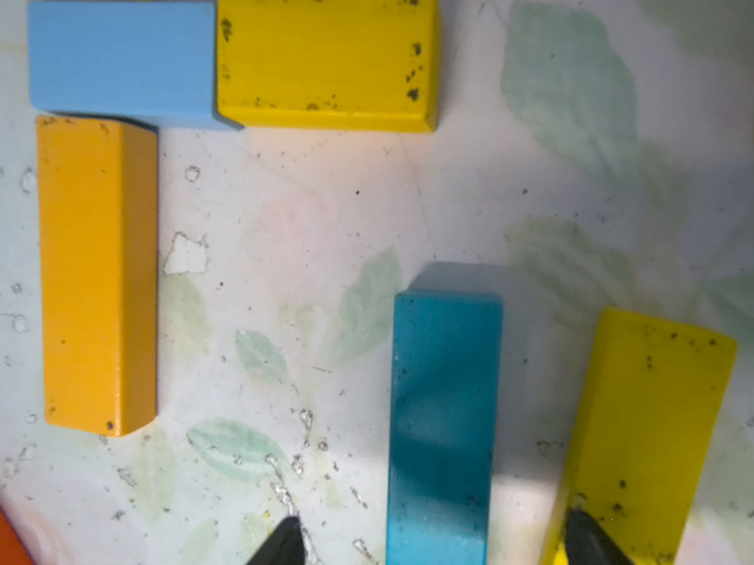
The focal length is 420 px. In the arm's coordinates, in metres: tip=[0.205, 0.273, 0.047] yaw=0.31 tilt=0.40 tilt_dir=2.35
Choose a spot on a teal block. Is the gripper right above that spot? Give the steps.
Teal block: pixel (439, 454)
Where the gripper would land: (436, 482)
Gap right in the picture ≈ 0.001 m
Gap up in the picture ≈ 0.008 m
Picture right, in the arm's axes = (cos(yaw), sin(yaw)) = (cos(0.31), sin(0.31)) = (0.952, 0.305)
Picture up, in the arm's axes = (-sin(yaw), cos(yaw)) = (-0.305, 0.952)
Move = gap right · picture right + gap up · picture up = 0.001 · (0.952, 0.305) + 0.008 · (-0.305, 0.952) = (-0.001, 0.008) m
Target = tip + move = (0.205, 0.273) + (-0.001, 0.008) = (0.204, 0.281) m
Distance to move = √((-0.001)² + 0.008²) = 0.008 m
Lined up (within 0.02 m)? 0.008 < 0.02, so yes
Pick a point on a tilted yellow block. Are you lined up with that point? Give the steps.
Tilted yellow block: pixel (641, 454)
Where the gripper would land: (436, 482)
Gap right in the picture ≈ 0.053 m
Gap up in the picture ≈ 0.010 m
Picture right, in the arm's axes = (cos(yaw), sin(yaw)) = (cos(0.31), sin(0.31)) = (0.952, 0.305)
Picture up, in the arm's axes = (-sin(yaw), cos(yaw)) = (-0.305, 0.952)
Move = gap right · picture right + gap up · picture up = 0.053 · (0.952, 0.305) + 0.010 · (-0.305, 0.952) = (0.047, 0.026) m
Target = tip + move = (0.205, 0.273) + (0.047, 0.026) = (0.252, 0.299) m
Distance to move = √(0.047² + 0.026²) = 0.054 m
Lined up (within 0.02 m)? 0.054 ≥ 0.02, so no
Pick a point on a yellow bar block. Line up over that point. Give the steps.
Yellow bar block: pixel (326, 61)
Where the gripper would land: (436, 482)
Gap right in the picture ≈ -0.030 m
Gap up in the picture ≈ 0.103 m
Picture right, in the arm's axes = (cos(yaw), sin(yaw)) = (cos(0.31), sin(0.31)) = (0.952, 0.305)
Picture up, in the arm's axes = (-sin(yaw), cos(yaw)) = (-0.305, 0.952)
Move = gap right · picture right + gap up · picture up = -0.030 · (0.952, 0.305) + 0.103 · (-0.305, 0.952) = (-0.060, 0.089) m
Target = tip + move = (0.205, 0.273) + (-0.060, 0.089) = (0.145, 0.362) m
Distance to move = √((-0.060)² + 0.089²) = 0.107 m
Lined up before the move (within 0.02 m)? 0.107 ≥ 0.02, so no
